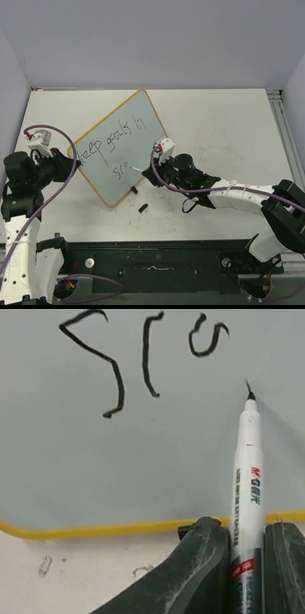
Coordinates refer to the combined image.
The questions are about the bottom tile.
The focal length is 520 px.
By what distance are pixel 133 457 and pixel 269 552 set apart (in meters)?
0.122

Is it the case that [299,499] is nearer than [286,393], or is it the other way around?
[286,393]

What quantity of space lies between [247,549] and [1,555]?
220mm

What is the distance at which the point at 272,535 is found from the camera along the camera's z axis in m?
0.123

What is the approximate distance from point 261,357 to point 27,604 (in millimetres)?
194

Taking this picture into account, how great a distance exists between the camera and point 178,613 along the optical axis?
0.080m

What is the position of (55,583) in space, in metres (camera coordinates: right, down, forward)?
(-0.051, 0.066, 0.298)

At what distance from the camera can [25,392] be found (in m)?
0.227

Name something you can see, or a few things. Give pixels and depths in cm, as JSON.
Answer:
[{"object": "white marker", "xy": [247, 475], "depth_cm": 15.9}, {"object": "open loop beneath", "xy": [142, 355], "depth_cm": 20.1}]

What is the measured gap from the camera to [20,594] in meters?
0.305

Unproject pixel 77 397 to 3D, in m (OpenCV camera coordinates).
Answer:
(-0.029, -0.026, 0.222)

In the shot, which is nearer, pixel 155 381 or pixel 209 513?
pixel 155 381

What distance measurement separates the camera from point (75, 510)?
0.868 feet

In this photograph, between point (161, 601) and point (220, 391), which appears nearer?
point (161, 601)

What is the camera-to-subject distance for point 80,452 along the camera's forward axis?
240 millimetres

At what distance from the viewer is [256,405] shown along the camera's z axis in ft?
0.625

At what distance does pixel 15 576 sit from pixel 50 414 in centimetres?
12.1

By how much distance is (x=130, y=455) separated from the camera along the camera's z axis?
0.767 ft
